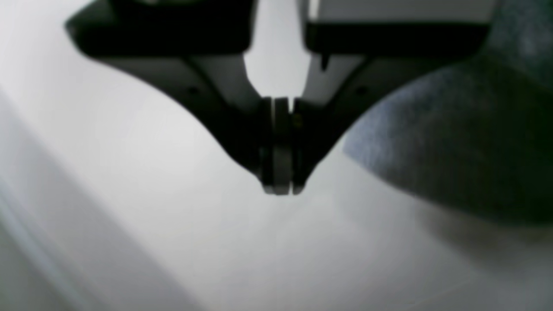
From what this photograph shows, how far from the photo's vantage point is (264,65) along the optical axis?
0.23 m
